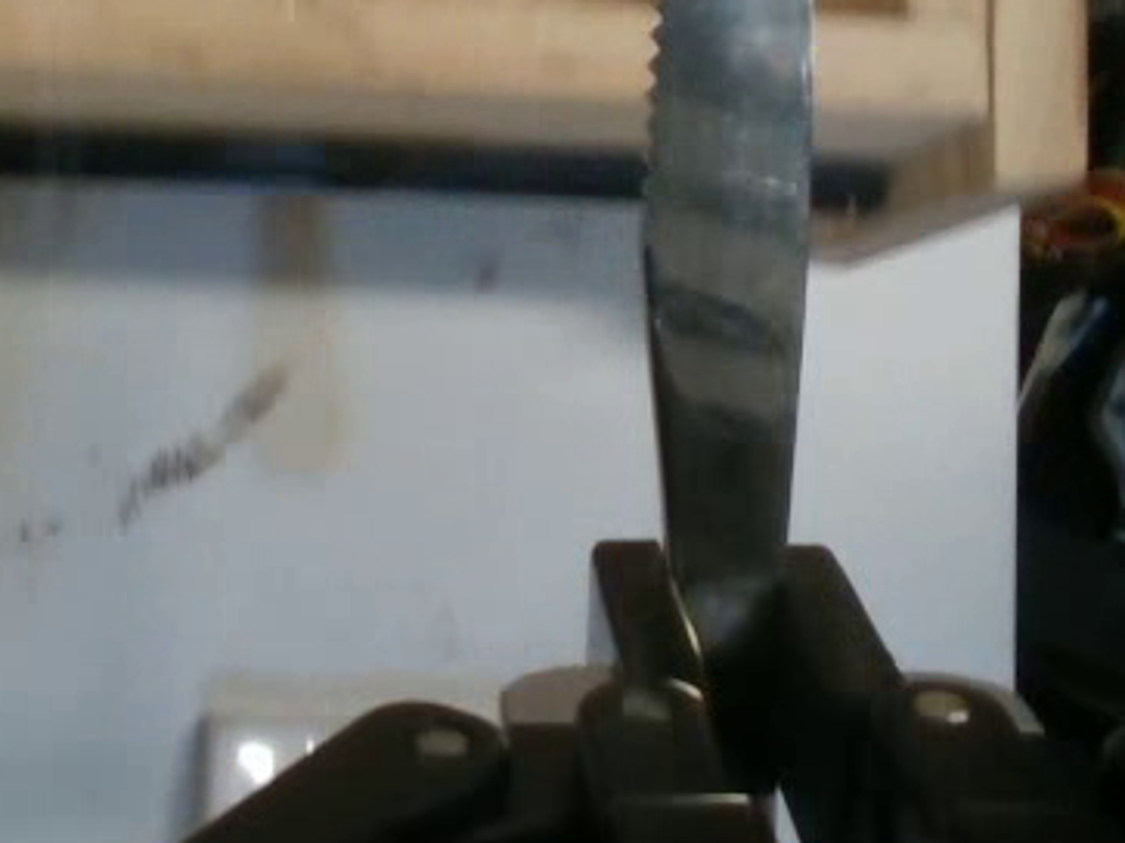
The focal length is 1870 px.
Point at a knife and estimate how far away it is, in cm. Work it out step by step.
Position in the image: (729, 72)
Edges: (653, 132), (811, 136)
Apparent span = sqrt((811 - 653)^2 + (136 - 132)^2) = 158 px
True span ≈ 1.4 cm
Depth = focal length * true span / apparent span = 1870 * 1.4 / 158 = 16.6 cm
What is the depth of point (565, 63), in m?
0.327
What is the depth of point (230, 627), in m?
0.400
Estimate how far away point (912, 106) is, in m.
0.329
